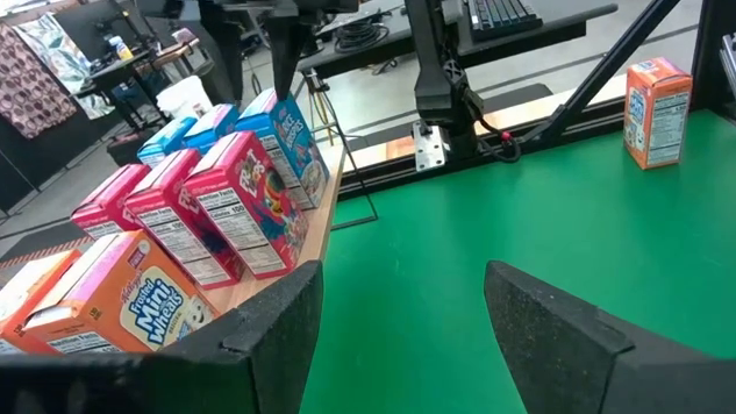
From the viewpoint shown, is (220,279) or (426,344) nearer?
(220,279)

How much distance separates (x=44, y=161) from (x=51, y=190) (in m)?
0.457

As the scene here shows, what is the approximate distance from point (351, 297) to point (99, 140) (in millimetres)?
6019

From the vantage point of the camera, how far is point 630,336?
0.206 ft

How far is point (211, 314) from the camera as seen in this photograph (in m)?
0.309

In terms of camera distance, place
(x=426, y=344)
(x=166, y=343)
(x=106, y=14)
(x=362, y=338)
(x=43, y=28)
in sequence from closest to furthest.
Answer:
(x=166, y=343)
(x=426, y=344)
(x=362, y=338)
(x=106, y=14)
(x=43, y=28)

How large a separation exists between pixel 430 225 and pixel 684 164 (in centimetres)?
34.2

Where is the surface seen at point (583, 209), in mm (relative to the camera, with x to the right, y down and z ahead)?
(281, 4, 488)

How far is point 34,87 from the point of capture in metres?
4.577

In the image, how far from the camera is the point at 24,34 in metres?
4.451

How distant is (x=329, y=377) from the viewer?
1.400 feet

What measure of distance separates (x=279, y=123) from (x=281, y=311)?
0.338 meters

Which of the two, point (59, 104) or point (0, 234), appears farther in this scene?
point (59, 104)

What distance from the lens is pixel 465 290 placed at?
45.4 centimetres

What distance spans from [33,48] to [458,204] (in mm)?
6038

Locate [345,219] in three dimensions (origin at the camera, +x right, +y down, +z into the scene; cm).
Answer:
(-3.8, 2.1, 64.9)

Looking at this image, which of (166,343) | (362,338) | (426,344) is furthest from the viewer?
(362,338)

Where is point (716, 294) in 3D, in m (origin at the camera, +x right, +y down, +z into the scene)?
(0.333, 0.084, 0.353)

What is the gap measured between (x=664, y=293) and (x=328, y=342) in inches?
14.47

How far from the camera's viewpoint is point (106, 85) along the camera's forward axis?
3525 mm

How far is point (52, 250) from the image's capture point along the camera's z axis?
301.3 cm

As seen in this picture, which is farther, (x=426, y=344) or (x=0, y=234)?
(x=0, y=234)

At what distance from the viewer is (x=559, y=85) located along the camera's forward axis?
2379 millimetres
